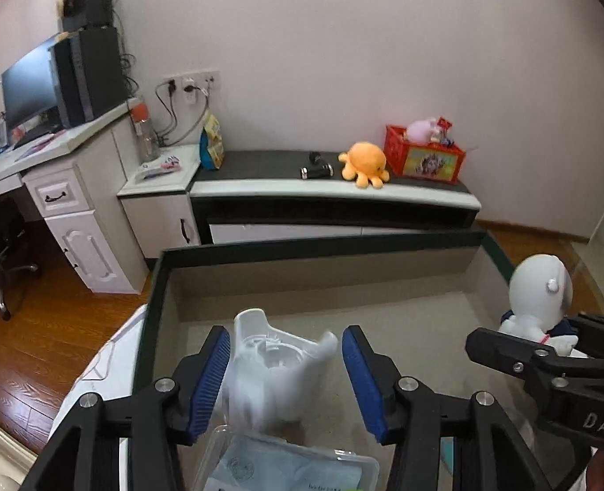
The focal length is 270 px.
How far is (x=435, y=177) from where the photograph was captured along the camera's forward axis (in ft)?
3.513

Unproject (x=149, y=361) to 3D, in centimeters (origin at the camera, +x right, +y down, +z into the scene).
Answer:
(-8.5, 6.5, 12.5)

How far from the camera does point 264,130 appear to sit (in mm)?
1125

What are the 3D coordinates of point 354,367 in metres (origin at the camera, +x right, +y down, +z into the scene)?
(0.021, 0.047, 0.098)

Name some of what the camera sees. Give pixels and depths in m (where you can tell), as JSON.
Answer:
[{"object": "low cabinet", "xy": [334, 192], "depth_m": 0.927}, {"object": "white plastic housing", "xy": [277, 378]}, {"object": "dark-rimmed box", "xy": [312, 252], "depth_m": 0.195}]

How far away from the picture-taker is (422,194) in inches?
38.54

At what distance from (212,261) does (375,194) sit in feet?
2.766

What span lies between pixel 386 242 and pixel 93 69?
1095mm

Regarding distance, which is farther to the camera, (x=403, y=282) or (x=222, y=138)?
(x=222, y=138)

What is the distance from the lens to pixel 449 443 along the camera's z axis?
11.5 centimetres

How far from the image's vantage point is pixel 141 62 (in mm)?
828

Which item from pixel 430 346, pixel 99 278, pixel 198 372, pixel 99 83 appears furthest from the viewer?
pixel 99 278

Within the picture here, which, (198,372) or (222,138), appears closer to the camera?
(198,372)

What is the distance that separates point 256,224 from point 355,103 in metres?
0.683

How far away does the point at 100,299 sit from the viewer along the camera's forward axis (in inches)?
38.86

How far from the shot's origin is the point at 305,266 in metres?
0.200

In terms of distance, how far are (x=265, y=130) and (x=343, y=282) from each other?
1077 mm

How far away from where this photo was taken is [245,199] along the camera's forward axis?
3.078 feet
